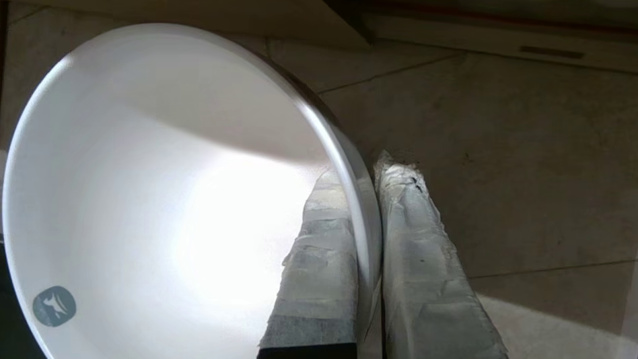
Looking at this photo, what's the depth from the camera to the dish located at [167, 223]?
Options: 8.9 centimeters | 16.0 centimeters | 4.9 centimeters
16.0 centimeters
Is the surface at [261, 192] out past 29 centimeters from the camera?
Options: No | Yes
No
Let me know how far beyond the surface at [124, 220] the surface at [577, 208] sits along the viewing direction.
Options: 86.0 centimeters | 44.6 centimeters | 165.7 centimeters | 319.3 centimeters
44.6 centimeters
